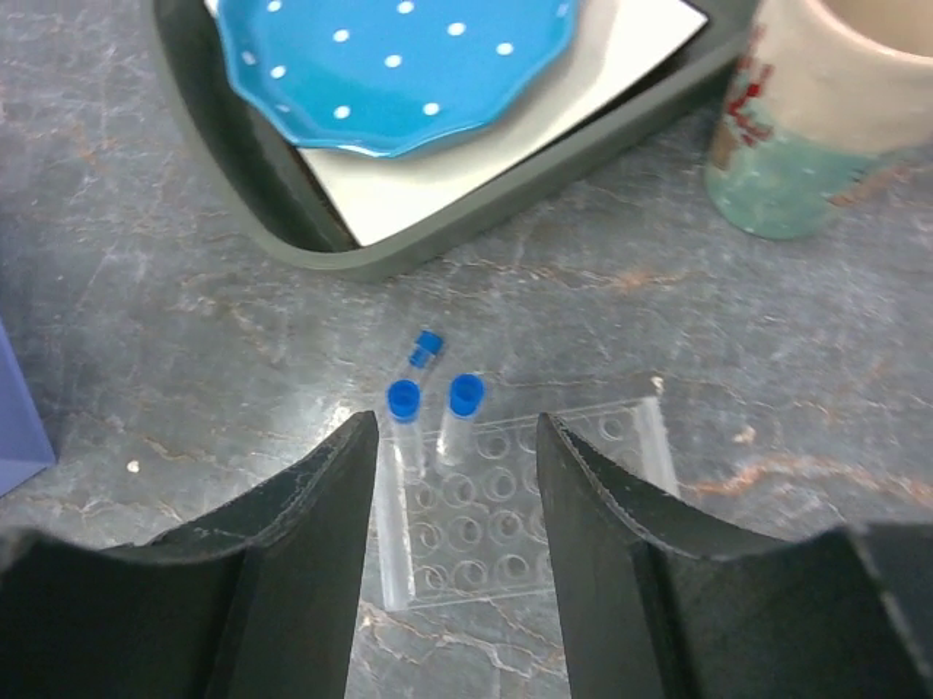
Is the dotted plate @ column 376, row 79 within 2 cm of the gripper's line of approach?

No.

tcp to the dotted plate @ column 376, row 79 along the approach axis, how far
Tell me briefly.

22.3 cm from the fingertips.

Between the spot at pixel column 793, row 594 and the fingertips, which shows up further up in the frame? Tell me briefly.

In the frame, the fingertips appear further up.

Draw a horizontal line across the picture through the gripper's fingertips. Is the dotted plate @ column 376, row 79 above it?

Yes.

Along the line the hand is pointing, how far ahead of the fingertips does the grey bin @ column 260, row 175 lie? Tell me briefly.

Roughly 21.4 cm ahead of the tips.

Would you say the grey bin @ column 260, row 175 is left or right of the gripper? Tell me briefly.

My answer: left.

